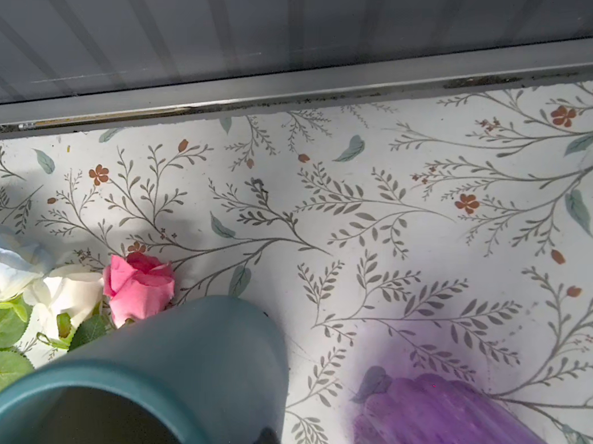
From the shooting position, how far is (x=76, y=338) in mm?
258

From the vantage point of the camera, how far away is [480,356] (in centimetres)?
29.0

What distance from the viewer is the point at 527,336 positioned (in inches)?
11.52

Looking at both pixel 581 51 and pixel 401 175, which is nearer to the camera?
pixel 401 175

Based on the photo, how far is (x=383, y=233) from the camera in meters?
0.31

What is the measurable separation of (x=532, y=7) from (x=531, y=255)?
0.555ft

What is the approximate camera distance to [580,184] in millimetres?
315

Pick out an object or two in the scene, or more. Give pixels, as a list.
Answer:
- empty teal cylinder vase [176,349]

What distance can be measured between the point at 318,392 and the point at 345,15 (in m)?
0.26

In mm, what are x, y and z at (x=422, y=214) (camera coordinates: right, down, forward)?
(91, -5, 311)

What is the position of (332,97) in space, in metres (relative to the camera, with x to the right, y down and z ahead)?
(0.027, -0.099, 0.342)

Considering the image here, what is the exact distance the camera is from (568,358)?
0.29 m

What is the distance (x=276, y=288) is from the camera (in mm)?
298

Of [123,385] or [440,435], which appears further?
[440,435]

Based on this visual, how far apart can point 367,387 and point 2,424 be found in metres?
0.24

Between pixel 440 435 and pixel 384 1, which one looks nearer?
pixel 440 435

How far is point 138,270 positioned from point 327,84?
0.710 ft

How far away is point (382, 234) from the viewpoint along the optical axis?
1.009 ft
